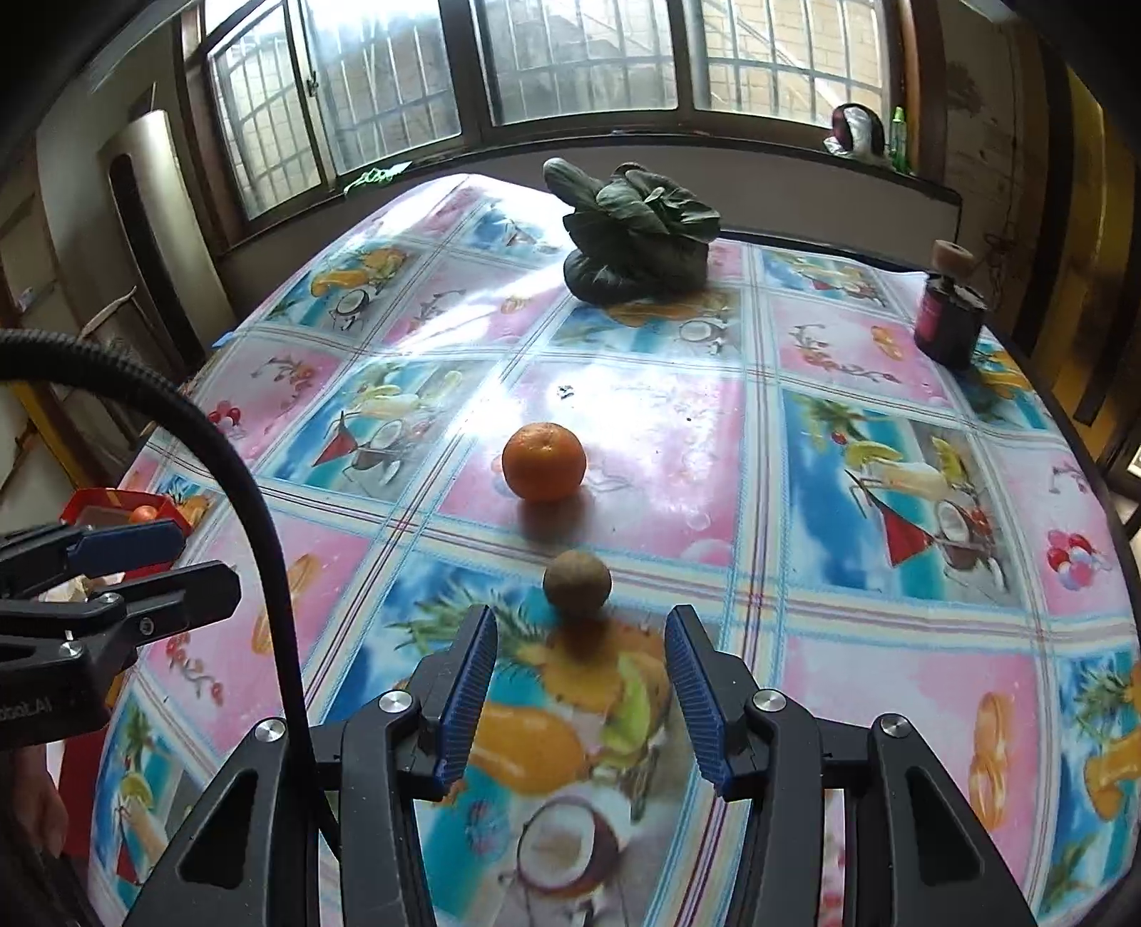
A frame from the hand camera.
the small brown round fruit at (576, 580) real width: 2.2 centimeters
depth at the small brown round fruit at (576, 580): 14.1 centimeters
